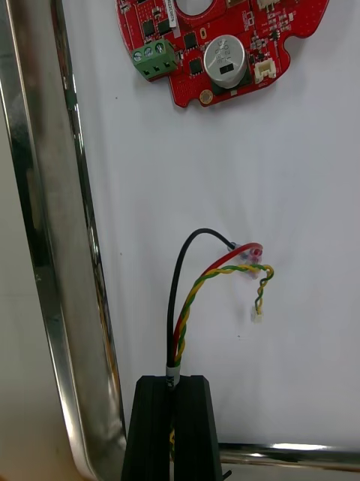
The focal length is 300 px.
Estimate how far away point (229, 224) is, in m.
0.152
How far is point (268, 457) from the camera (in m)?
0.178
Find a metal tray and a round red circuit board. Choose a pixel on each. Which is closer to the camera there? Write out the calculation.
Metal tray: pixel (45, 225), depth ≈ 13.5 cm
Round red circuit board: pixel (217, 45), depth ≈ 11.1 cm
Comparison: 11.1 < 13.5
Answer: round red circuit board
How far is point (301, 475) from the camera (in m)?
0.170
